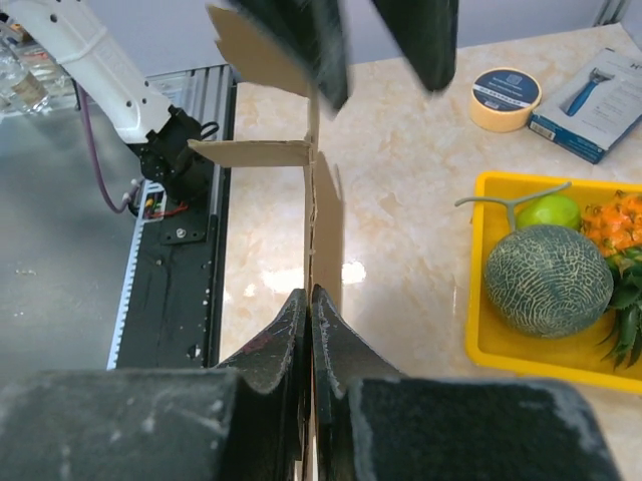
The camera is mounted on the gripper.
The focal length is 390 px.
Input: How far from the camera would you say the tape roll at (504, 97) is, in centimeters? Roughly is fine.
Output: 59 cm
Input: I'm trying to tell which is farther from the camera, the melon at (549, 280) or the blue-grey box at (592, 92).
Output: The blue-grey box
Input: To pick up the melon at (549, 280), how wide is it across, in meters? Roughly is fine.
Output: 0.11 m
